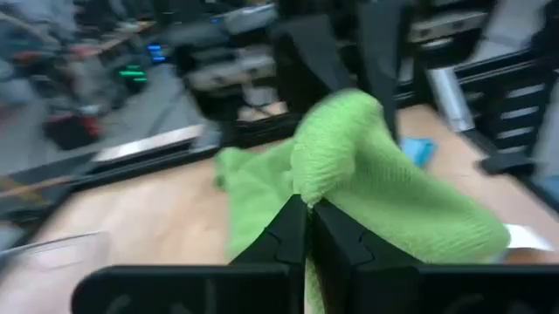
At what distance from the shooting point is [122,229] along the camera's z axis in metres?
0.45

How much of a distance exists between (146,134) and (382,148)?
315.3cm

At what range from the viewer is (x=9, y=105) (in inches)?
149.19

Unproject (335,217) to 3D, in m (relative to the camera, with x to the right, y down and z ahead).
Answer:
(0.016, 0.017, 0.083)

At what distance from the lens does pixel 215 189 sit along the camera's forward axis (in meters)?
0.47

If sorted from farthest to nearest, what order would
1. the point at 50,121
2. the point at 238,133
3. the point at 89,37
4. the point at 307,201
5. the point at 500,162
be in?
the point at 89,37
the point at 50,121
the point at 238,133
the point at 500,162
the point at 307,201

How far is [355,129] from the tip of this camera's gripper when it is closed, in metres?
0.04

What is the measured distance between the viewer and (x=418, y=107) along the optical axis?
50.5 centimetres

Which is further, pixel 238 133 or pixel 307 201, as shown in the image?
pixel 238 133

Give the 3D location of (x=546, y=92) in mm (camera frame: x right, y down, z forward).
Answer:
(471, -120, 498)

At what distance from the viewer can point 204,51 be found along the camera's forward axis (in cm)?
16.4

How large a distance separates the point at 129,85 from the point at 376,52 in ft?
14.33

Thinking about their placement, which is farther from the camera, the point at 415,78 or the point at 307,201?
the point at 415,78

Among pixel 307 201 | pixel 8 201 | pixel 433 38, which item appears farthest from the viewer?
pixel 8 201

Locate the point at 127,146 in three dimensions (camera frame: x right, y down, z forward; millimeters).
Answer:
(-380, -31, 690)

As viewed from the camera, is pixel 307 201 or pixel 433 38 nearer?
pixel 307 201

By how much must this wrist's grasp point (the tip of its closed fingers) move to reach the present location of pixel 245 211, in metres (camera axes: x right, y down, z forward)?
(-0.057, 0.049, 0.259)

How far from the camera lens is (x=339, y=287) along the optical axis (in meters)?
0.07

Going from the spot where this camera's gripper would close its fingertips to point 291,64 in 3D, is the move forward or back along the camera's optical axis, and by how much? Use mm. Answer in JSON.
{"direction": "forward", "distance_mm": 36}

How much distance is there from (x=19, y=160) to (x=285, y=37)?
432.5cm

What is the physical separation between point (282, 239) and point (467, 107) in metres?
0.58

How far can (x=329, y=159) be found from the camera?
10.5 cm

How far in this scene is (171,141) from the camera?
2.107 ft

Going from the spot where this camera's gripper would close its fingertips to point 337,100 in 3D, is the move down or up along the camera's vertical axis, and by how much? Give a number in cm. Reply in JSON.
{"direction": "up", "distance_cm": 4.4}

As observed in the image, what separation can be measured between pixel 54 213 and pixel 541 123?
0.95 meters

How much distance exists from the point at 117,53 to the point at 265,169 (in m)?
4.15

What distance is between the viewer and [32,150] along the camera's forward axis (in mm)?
3357
